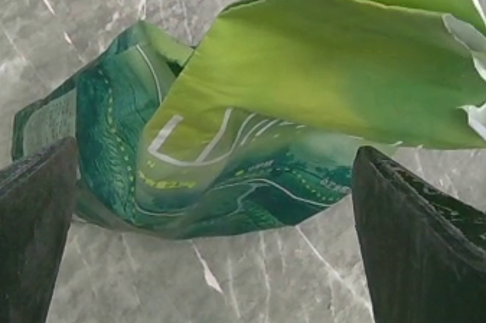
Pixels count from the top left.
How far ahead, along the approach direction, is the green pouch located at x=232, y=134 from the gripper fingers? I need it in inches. 1.7
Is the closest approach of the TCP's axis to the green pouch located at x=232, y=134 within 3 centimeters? no
